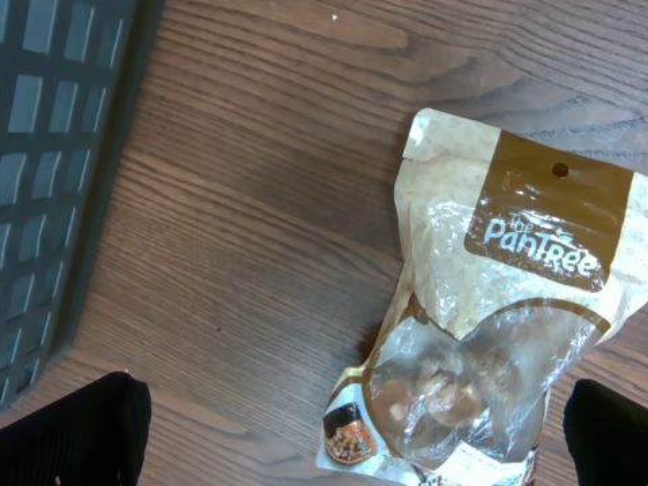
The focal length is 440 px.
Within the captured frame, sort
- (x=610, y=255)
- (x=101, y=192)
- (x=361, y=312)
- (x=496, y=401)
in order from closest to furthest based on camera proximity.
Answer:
(x=610, y=255) → (x=496, y=401) → (x=361, y=312) → (x=101, y=192)

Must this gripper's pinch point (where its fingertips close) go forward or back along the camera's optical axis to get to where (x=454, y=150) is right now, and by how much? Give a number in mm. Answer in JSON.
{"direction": "forward", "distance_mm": 122}

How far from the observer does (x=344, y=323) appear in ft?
0.938

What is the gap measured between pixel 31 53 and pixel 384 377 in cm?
23.3

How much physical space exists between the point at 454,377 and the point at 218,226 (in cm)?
17.6

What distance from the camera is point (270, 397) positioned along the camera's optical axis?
0.311 meters

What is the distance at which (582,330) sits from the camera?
0.682 feet

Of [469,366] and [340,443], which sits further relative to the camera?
[340,443]

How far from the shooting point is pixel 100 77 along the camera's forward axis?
0.239 m

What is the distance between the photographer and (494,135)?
0.213m

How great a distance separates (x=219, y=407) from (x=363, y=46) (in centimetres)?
26.4

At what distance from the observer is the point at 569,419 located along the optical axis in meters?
0.092

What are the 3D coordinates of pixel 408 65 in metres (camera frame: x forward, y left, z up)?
(0.248, -0.048, 0.102)

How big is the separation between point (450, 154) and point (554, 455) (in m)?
0.202

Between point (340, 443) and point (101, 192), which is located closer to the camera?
point (340, 443)

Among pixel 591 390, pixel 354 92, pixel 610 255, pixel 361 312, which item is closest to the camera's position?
pixel 591 390

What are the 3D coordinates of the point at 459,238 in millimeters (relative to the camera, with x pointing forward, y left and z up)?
(221, -70, 2)

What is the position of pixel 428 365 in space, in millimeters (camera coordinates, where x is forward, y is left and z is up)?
(243, -59, -69)

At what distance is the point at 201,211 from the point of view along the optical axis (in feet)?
0.977

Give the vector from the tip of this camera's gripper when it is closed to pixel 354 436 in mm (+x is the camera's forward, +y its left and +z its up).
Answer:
(164, -13, -81)

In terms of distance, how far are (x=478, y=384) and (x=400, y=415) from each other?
1.95 inches

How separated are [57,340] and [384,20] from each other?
0.310 metres

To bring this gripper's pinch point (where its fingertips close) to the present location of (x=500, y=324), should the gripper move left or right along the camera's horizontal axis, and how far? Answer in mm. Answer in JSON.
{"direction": "right", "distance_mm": 88}

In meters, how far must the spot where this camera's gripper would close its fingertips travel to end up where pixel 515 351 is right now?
0.158

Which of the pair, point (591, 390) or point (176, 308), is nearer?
point (591, 390)

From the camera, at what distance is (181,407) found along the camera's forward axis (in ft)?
1.092

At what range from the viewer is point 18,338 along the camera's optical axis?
0.871ft
